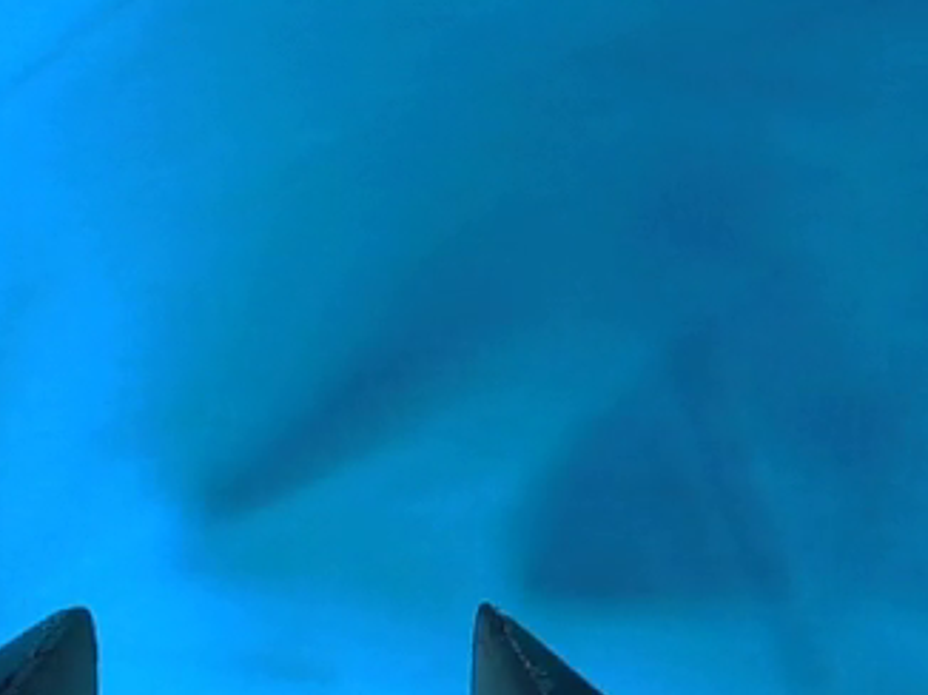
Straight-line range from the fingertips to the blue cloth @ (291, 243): 5.2 centimeters.
